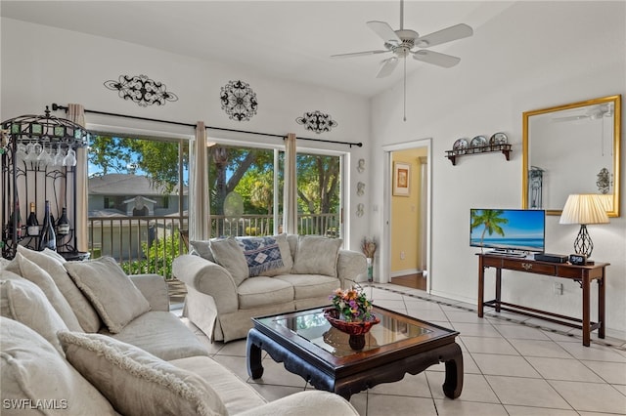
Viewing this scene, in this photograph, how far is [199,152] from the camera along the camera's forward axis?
4238mm

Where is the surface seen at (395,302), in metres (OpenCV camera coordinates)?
(1.03, 1.18, 4.68)

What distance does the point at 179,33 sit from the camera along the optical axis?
3801 mm

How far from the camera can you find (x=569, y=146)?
3748 millimetres

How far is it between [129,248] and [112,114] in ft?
5.02

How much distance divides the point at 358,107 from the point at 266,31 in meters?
2.21

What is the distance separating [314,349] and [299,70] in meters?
3.79

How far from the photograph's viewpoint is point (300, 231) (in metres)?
5.43

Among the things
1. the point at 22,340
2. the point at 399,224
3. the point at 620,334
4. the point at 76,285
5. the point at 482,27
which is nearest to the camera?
the point at 22,340

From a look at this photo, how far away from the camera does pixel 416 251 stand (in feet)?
21.6

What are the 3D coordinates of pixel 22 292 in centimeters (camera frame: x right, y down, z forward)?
(-89, 26, 114)

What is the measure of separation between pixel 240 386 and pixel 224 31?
350cm

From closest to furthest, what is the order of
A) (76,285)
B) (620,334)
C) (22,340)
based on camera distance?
(22,340) → (76,285) → (620,334)

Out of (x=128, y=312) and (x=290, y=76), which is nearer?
(x=128, y=312)

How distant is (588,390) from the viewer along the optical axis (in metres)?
2.47

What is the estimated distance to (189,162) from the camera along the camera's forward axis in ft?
14.4

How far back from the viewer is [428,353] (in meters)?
2.17

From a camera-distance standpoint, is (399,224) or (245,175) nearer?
(245,175)

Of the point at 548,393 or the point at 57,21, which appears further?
the point at 57,21

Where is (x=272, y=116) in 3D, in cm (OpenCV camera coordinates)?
(-53, -120, 493)

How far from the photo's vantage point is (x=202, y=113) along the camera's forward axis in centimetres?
438

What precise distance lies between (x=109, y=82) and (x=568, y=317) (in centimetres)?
504

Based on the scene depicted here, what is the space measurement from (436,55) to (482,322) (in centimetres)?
267
